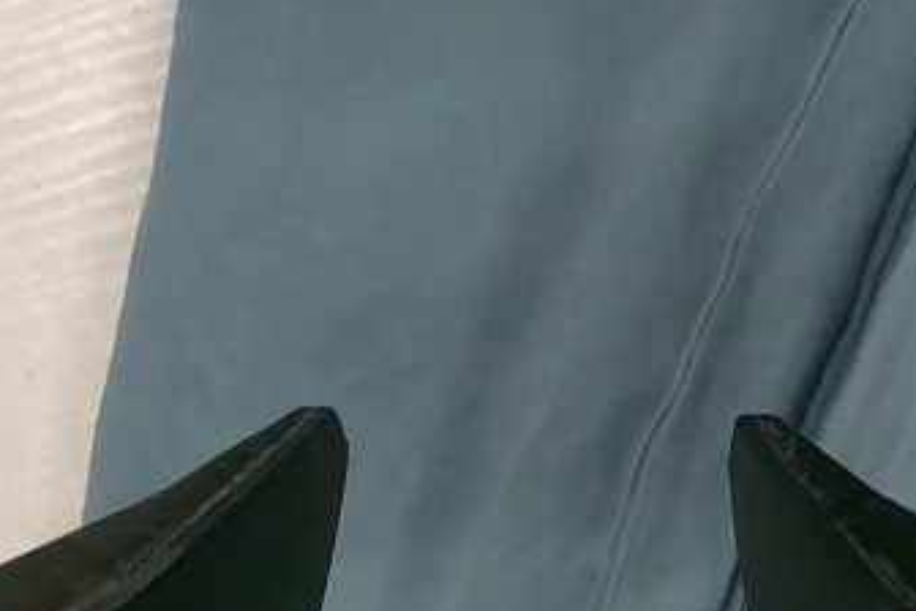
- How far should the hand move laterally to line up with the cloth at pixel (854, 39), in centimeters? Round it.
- 6 cm right
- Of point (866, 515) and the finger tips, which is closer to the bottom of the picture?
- point (866, 515)
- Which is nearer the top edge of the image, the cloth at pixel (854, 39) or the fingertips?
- the cloth at pixel (854, 39)
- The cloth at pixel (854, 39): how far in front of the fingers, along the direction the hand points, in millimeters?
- approx. 103 mm
